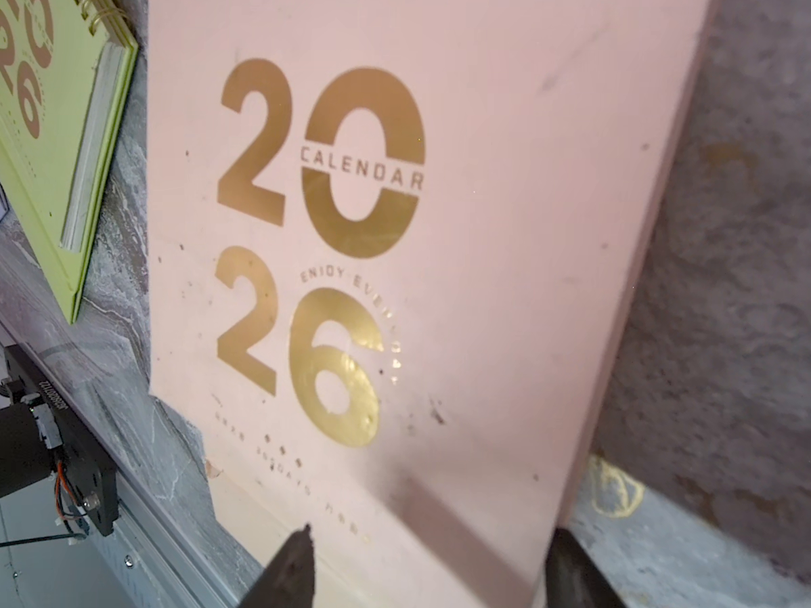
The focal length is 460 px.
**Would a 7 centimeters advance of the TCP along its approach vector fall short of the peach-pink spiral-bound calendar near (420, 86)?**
Nope.

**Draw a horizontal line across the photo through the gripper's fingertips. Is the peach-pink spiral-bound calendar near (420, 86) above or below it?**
Above.

